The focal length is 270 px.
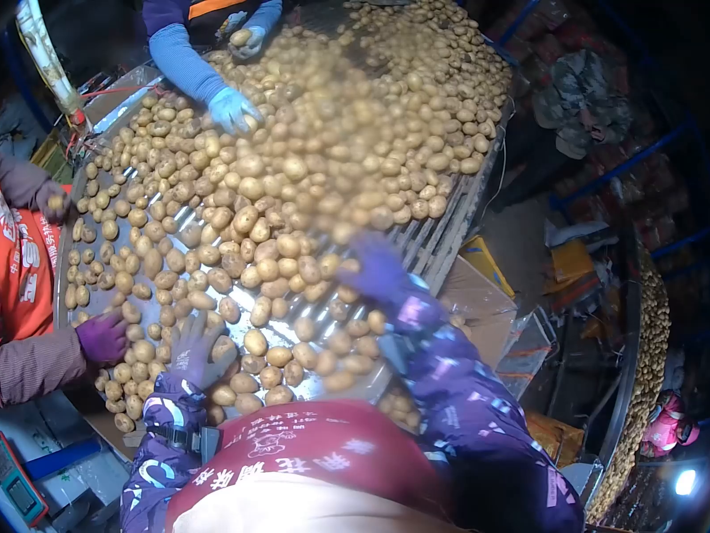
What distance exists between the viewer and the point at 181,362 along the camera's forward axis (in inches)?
14.30

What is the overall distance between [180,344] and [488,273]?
81.8 cm

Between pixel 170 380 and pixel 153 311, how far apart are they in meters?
0.214

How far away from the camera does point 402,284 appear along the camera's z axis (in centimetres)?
42.0

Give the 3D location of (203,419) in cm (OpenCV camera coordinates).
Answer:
(-23.3, 23.8, 32.8)

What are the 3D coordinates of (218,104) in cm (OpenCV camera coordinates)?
(-27.2, -33.1, 43.3)

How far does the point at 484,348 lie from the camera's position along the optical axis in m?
0.721

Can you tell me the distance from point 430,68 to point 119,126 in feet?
3.044

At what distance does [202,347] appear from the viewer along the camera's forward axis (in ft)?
1.283

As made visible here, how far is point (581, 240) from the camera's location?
176.9 cm

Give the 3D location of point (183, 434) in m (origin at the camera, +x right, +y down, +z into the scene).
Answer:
(-0.244, 0.242, 0.279)

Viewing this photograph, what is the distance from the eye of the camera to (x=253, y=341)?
46.6 centimetres

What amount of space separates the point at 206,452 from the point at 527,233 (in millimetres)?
1922

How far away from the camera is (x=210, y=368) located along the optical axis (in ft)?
1.254

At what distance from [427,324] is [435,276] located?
22.1cm

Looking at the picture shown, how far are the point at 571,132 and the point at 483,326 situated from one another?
118.4cm

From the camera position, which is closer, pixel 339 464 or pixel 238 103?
pixel 339 464

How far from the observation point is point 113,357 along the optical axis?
33.9cm

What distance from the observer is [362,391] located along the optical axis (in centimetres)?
47.6
